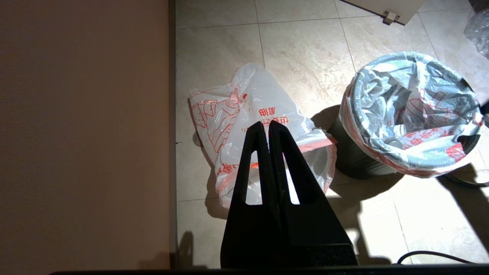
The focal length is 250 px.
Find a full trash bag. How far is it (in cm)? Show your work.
Position in the image: (424, 141)
Endpoints: (351, 81), (475, 146)
Size in the image = √((475 - 351)² + (146 - 81)²) = 140 px
True size ≈ 24.2 cm
Depth = focal length × true size / size in the image = 250 × 24.2 / 140 = 43.2 cm
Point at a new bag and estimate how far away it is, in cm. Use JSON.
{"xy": [239, 120], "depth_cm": 57.5}
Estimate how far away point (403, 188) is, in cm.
68.9
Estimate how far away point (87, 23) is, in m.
0.263
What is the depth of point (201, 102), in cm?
67.4
